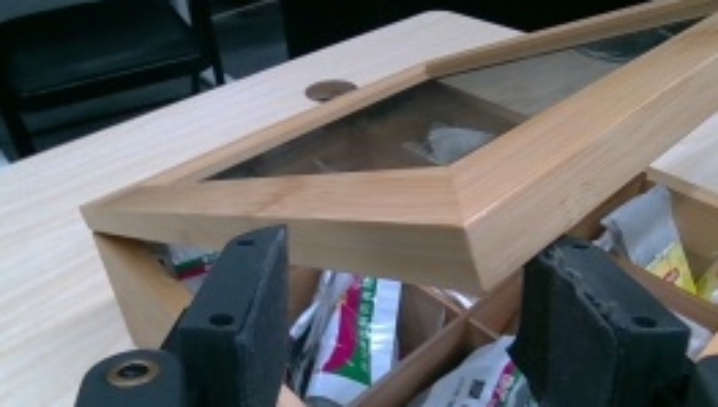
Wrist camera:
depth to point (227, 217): 16 cm
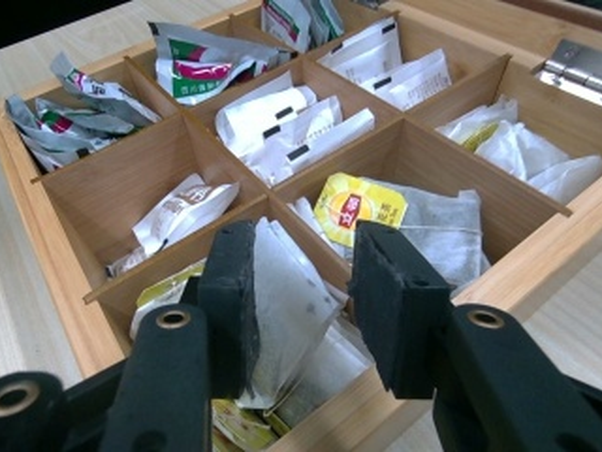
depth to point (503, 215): 16 cm
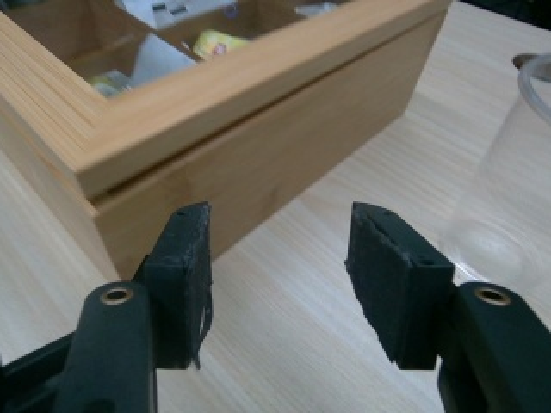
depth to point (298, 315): 17 cm
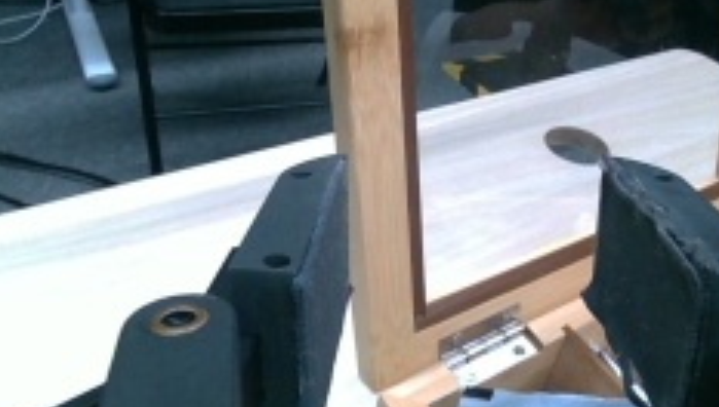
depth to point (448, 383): 23 cm
